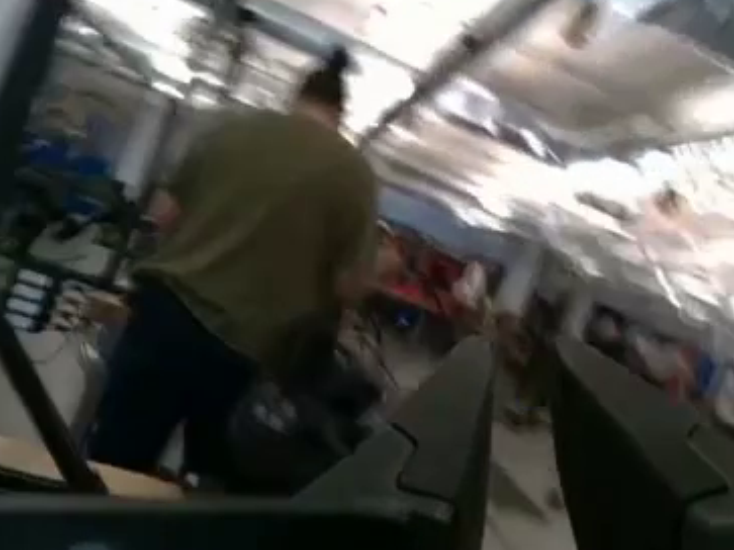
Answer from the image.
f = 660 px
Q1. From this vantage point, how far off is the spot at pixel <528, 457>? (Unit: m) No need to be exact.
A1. 4.97 meters

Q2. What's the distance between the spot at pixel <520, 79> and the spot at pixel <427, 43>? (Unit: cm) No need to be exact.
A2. 64 centimeters

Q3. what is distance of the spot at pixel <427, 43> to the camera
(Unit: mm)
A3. 4163 millimeters

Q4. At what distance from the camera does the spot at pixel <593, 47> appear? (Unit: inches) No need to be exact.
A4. 138 inches

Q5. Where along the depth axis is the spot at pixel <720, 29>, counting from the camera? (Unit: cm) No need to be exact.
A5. 278 centimeters

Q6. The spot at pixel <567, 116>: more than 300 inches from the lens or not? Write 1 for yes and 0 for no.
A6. 0

